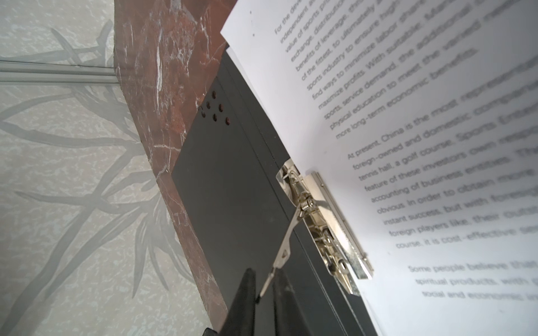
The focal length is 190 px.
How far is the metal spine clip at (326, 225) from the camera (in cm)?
13.4
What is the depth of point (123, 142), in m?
0.503
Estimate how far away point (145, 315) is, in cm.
43.6
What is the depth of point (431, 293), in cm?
9.9
